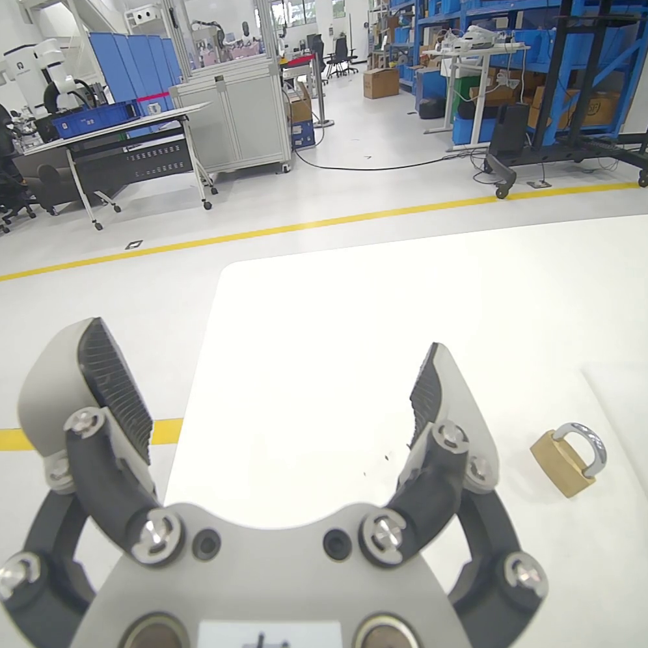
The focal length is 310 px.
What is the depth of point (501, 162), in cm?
198.0
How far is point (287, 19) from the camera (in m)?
5.384
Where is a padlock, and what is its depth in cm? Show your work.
Location: (570, 463)
Edges: (553, 430), (593, 482)
Apparent size = √((593 − 553)² + (482 − 430)²) = 66 px
Real size ≈ 4.3 cm
Distance from the camera = focal length × real size ÷ apparent size = 310 × 4.3 ÷ 66 = 20.2 cm
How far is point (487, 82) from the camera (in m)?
2.420
